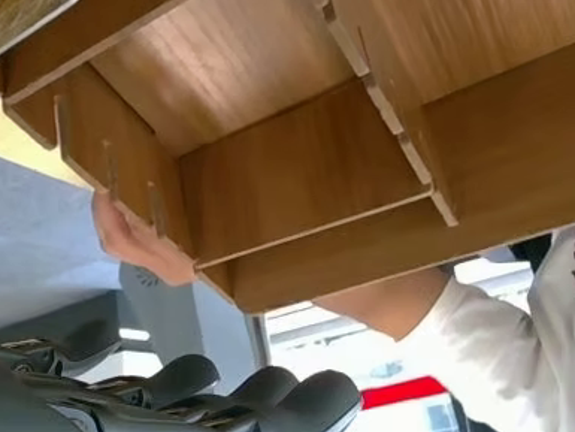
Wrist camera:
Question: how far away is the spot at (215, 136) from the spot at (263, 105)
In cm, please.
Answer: roughly 2.7 centimeters

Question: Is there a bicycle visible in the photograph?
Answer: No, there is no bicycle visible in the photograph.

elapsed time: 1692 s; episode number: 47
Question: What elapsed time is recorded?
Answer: The recorded elapsed time is 1692 seconds.

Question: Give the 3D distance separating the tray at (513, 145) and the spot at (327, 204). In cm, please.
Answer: roughly 7.0 centimeters

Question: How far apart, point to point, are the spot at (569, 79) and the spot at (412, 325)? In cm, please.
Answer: roughly 50.0 centimeters

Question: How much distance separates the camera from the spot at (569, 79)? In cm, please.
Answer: roughly 24.8 centimeters

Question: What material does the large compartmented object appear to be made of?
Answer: Wood or a wood-like material.

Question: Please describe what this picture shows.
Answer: A person in a white top is holding a brown, compartmented object with slotted dividers, while several dark grey, rounded parts appear at the lower left.

